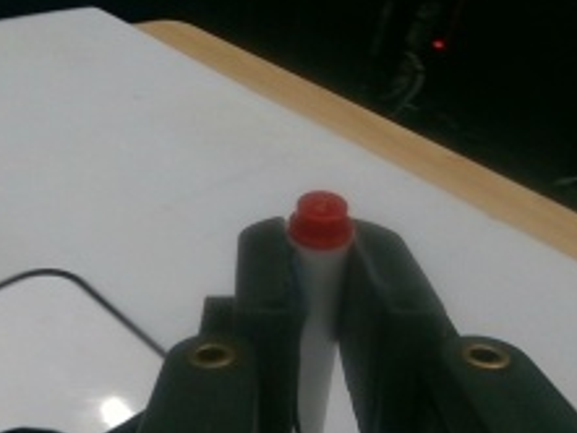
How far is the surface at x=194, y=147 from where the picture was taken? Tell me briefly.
I'd say 349 mm.
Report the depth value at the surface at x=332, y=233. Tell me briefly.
Looks like 93 mm.
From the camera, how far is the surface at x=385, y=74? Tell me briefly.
1816 mm, roughly.
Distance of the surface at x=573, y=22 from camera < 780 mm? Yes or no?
No.
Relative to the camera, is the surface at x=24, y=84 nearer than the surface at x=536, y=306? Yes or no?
No.
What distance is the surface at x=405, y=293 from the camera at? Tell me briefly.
Estimated at 80 mm.
